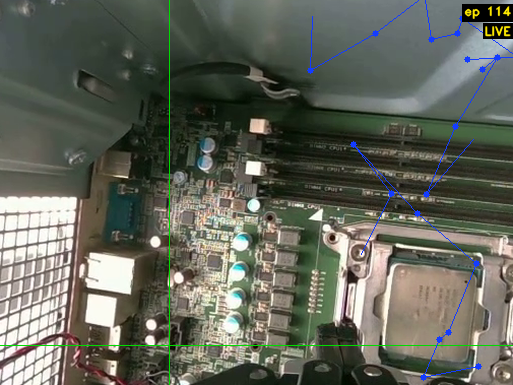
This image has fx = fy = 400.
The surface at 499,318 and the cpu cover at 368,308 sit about 5.8 cm from each other.
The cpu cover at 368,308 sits 19.1 cm from the camera.
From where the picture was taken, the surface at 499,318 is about 18.3 cm away.
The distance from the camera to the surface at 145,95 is 17.3 cm.
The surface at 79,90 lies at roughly 12.6 cm from the camera.
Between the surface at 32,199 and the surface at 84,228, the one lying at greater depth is the surface at 84,228.
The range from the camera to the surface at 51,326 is 17.1 cm.
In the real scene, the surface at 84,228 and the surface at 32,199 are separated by 3.8 cm, point to point.
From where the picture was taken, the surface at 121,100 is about 15.3 cm away.
